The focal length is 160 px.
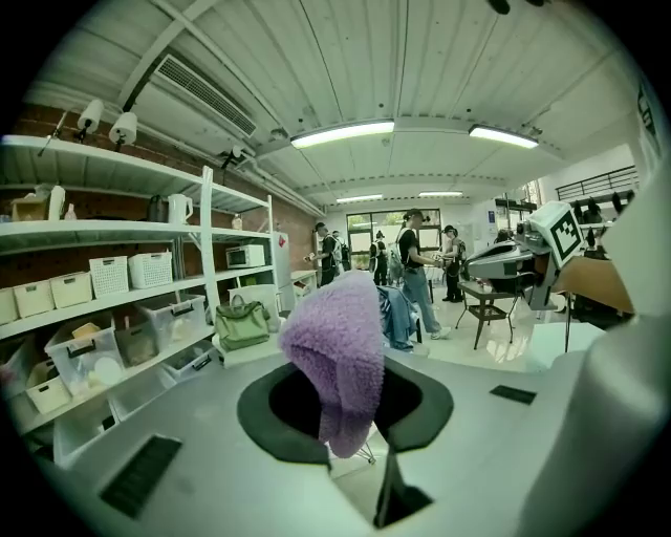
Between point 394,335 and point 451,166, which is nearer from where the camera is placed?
point 394,335

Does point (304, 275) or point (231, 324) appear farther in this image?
point (304, 275)

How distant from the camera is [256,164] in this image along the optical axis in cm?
193.2

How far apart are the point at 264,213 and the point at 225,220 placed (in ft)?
3.35

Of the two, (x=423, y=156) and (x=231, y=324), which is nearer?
(x=231, y=324)

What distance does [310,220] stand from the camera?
5.25m

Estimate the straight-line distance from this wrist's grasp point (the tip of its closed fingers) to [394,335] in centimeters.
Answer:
106.6

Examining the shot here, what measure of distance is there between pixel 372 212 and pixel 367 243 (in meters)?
1.10

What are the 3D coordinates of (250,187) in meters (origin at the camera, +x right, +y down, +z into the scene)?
(-1.578, -1.426, 2.394)

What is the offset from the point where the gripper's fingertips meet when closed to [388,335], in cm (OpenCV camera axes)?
(35.9, 45.3, 100.3)

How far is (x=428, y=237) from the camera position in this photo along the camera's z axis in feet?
16.67

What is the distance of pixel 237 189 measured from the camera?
2108 millimetres

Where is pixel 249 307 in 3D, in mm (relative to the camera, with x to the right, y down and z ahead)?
(-822, 362, 1300)

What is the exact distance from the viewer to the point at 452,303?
2.72 m

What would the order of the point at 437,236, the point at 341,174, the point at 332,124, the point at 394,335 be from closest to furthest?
the point at 394,335
the point at 332,124
the point at 341,174
the point at 437,236

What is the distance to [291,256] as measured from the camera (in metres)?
3.91

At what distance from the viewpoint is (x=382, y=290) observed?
1207 millimetres

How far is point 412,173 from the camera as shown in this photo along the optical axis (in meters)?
3.20

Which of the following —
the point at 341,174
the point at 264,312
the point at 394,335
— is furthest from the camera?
the point at 341,174

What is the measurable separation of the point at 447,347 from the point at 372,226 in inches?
174.27

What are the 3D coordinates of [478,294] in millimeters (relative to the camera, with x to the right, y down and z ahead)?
(1427, 270, 1308)

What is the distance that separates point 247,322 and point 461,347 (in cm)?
223.6

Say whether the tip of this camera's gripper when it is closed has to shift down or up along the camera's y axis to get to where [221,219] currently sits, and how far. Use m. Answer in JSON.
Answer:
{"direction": "up", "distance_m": 0.723}

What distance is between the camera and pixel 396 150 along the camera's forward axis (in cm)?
235.0

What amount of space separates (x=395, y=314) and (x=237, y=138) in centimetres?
247.3

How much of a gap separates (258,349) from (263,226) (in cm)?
165.2

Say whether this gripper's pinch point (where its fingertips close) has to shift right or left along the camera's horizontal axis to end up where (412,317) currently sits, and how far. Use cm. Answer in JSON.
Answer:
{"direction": "right", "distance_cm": 53.0}
